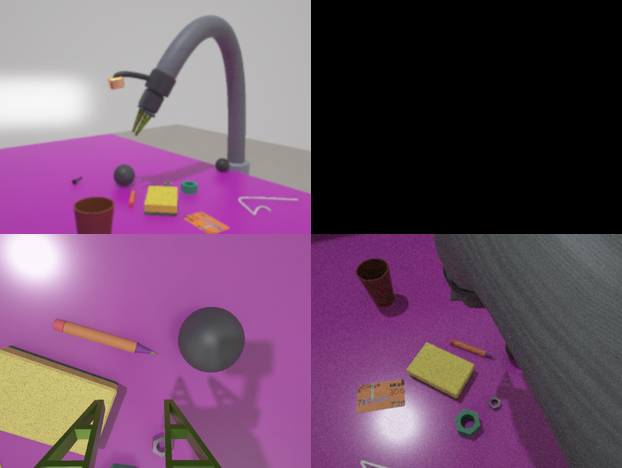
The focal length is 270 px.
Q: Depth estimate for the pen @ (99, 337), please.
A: 24.7cm
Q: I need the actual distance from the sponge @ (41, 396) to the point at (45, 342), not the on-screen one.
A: 5.0cm
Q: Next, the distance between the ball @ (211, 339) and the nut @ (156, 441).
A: 12.2cm
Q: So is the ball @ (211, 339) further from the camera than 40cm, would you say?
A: No
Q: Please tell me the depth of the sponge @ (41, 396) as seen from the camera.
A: 23.7cm
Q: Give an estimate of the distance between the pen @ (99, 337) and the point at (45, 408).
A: 7.8cm
